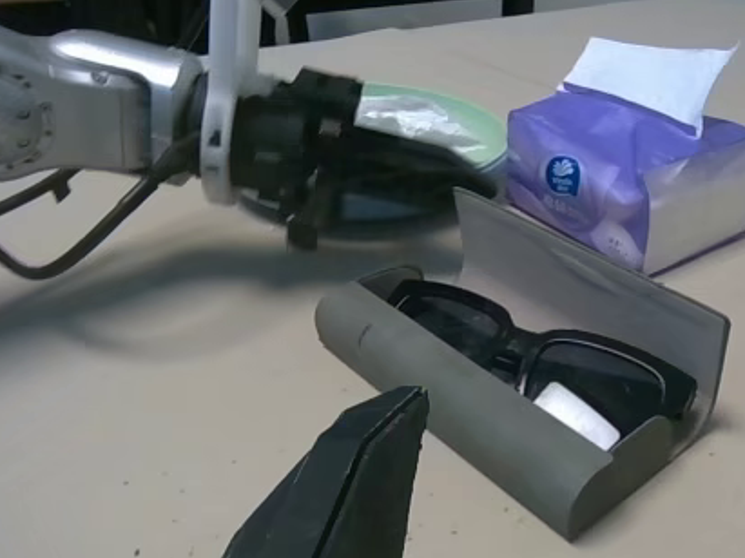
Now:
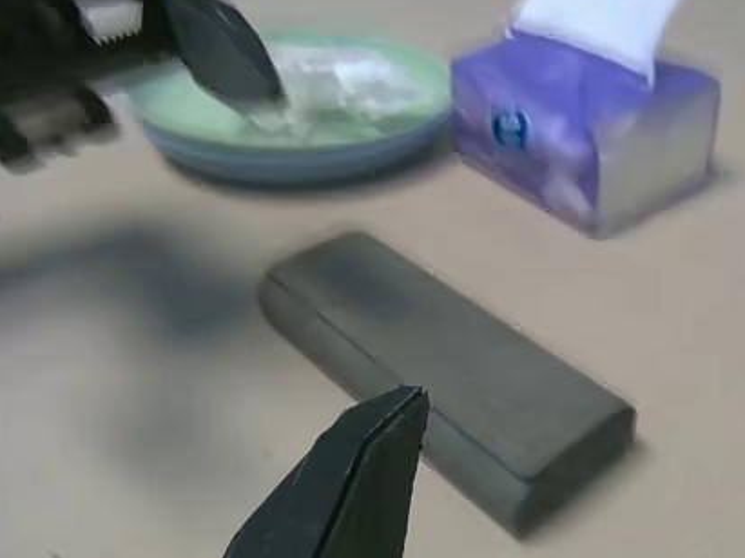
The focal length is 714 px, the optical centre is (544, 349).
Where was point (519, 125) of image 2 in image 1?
[571, 170]
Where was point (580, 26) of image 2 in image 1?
[632, 81]
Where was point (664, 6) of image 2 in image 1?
[712, 64]
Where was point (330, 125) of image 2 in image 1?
hidden
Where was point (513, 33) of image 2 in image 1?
[567, 87]
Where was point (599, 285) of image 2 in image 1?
hidden
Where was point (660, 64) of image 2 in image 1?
[707, 118]
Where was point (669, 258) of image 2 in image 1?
[713, 300]
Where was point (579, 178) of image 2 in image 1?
[628, 222]
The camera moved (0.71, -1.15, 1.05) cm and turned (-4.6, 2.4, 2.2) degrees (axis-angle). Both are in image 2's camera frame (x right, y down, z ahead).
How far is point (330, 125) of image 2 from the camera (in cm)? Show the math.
Same point in image 1: hidden, so can't triangulate
Estimated depth ≈ 41.8 cm
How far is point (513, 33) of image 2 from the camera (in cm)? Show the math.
Same point in image 1: (567, 87)
Lens distortion: small
Corrected for the turn = (567, 87) rotated by (4.6, -2.4, -2.2) degrees = (526, 20)
Shift in x = 526 − 513 = 13 px
Pixels from centre = 526 − 544 = -18 px
Depth = (focal length × move right − pixels from centre × move ahead) / shift = (714 × 0.71 − (-18) × 1.05) / 13 = (506.94 − (-18.9)) / 13 = 525.84 / 13 = 40.4 cm
